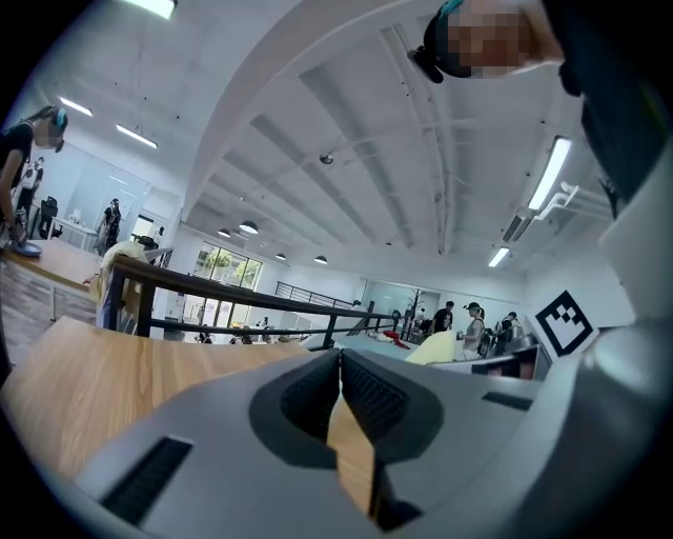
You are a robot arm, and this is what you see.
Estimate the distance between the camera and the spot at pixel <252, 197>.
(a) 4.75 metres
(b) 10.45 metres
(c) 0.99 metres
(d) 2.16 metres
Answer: (a)
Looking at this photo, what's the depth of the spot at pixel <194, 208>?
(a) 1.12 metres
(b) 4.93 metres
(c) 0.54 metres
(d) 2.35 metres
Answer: (b)
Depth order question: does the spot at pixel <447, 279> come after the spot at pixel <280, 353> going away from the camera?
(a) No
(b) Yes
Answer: (b)
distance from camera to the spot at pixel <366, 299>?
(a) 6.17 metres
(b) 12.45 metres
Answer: (a)
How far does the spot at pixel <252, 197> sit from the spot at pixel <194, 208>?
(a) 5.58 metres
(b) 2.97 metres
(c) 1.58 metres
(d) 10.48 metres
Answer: (b)
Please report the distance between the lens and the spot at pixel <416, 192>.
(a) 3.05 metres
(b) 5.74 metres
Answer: (a)
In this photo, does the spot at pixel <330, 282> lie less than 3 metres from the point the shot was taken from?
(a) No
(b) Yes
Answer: (a)
